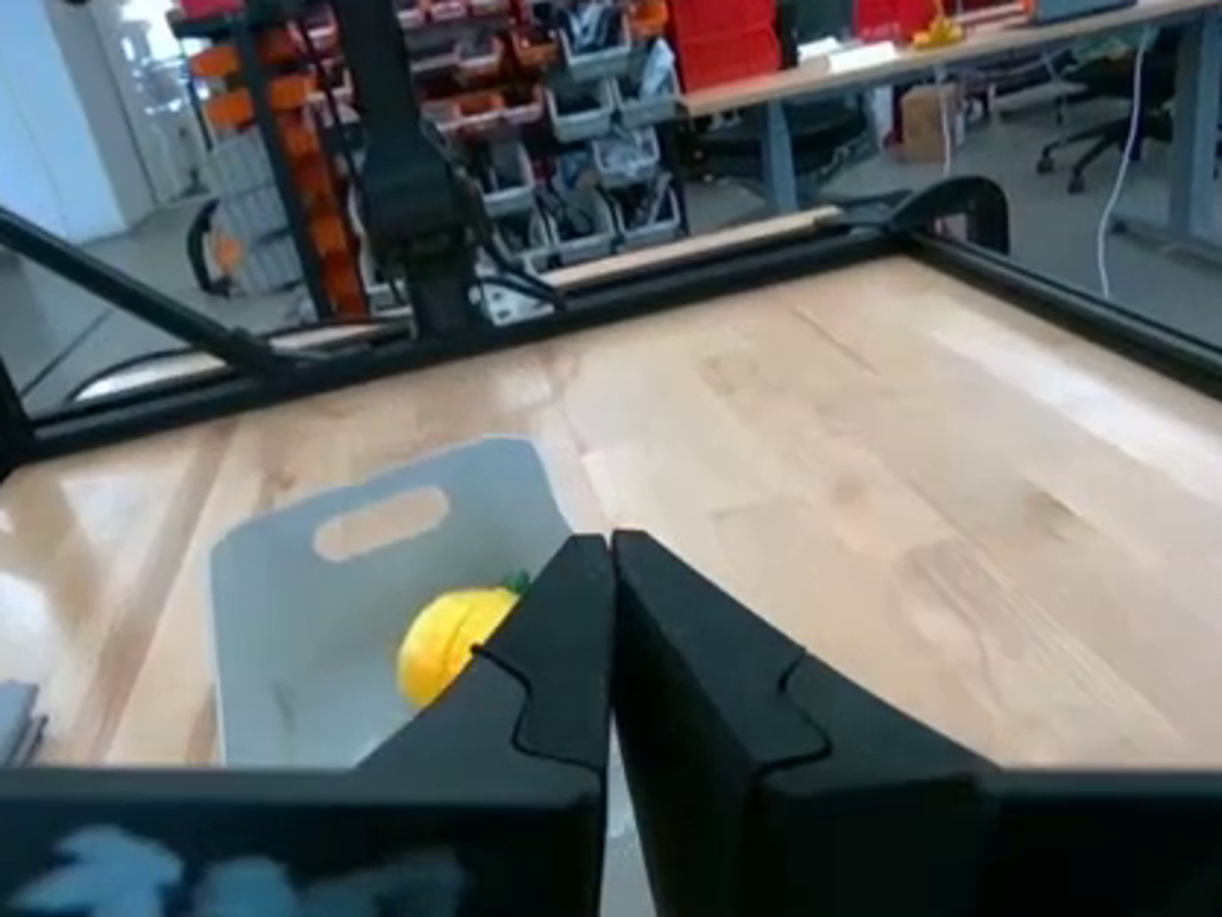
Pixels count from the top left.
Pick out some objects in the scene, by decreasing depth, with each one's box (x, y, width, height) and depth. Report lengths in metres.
1. cardboard box: [897, 82, 67, 82]; 3.204 m
2. red storage bin: [677, 26, 105, 68]; 2.138 m
3. gray plastic bin: [545, 82, 70, 62]; 2.025 m

